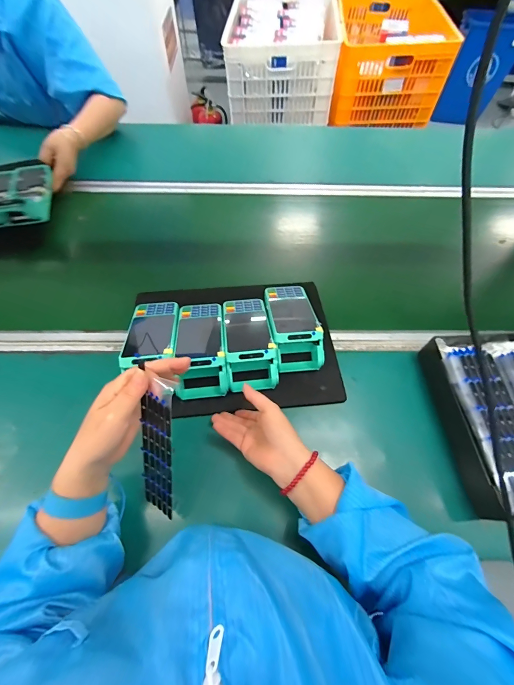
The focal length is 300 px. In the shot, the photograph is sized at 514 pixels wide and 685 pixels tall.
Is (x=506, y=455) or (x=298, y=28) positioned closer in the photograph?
(x=506, y=455)

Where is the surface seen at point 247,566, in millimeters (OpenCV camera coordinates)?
(-8, 195, 258)

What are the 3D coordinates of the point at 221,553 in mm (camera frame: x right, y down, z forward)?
(-33, 192, 270)

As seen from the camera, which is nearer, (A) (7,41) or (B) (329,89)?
(A) (7,41)

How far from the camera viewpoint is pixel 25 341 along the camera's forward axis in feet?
1.682

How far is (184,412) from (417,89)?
65.42 inches

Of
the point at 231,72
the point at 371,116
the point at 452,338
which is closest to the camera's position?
the point at 452,338

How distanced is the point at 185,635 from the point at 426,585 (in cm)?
19.9

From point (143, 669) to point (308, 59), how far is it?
166.9 cm

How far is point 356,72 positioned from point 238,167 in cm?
61.8

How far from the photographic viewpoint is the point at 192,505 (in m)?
0.418

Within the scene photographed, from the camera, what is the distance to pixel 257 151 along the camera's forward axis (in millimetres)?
1255

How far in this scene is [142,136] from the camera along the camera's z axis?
981 mm

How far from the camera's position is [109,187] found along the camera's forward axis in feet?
2.318

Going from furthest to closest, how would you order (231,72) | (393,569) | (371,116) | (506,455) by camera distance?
(371,116) → (231,72) → (506,455) → (393,569)

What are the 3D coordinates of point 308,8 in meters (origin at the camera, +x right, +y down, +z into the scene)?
(0.238, -1.550, 1.376)

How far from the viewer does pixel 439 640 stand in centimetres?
20.7

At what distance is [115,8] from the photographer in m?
1.006

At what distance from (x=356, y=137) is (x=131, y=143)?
2.984 ft

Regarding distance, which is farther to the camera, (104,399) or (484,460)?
(484,460)

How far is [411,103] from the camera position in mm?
1317

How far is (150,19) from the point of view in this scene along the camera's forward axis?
3.652 feet

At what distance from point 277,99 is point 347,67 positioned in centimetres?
30.4
